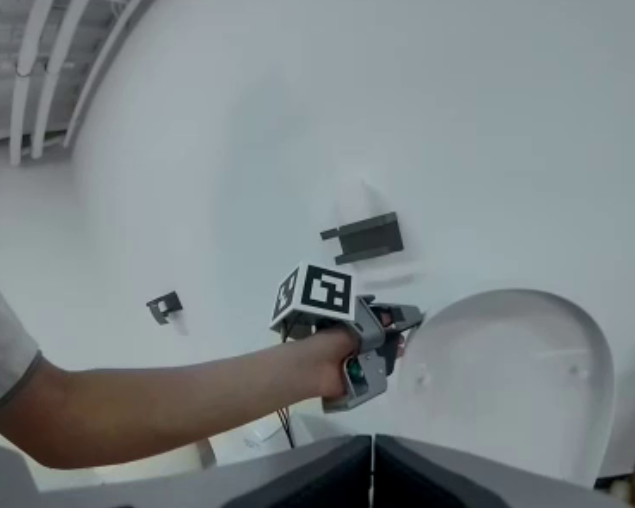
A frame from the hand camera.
Euclidean the surface at x=377, y=176–the surface at x=381, y=183 (cm) ... 1.9
Euclidean the surface at x=152, y=303–the surface at x=532, y=276 (cm) ... 156.0
camera range to the surface at x=152, y=303 (cm) ... 125.4
